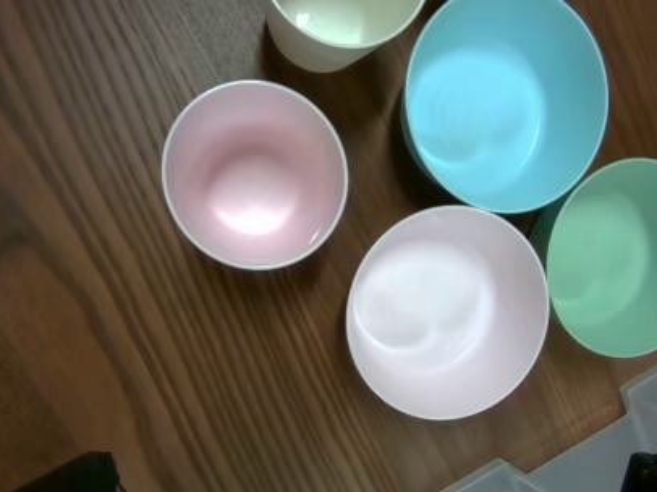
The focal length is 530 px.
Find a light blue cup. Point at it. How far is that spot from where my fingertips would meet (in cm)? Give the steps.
Where the fingertips would meet: pixel (368, 478), depth ~ 9.5 cm
Light blue cup: pixel (507, 91), depth ~ 32.3 cm
Ahead = object depth - fingertip depth = 32.3 - 9.5 = 22.8 cm
Right of the fingertips ~ 8.4 cm
Down from the fingertips ~ -15.8 cm
Straight-line distance = sqrt(ahead**2 + right**2 + down**2) = sqrt(22.8**2 + 8.4**2 + (-15.8)**2) = 29.0 cm
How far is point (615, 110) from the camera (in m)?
0.348
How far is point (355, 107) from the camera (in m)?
0.305
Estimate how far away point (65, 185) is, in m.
0.275
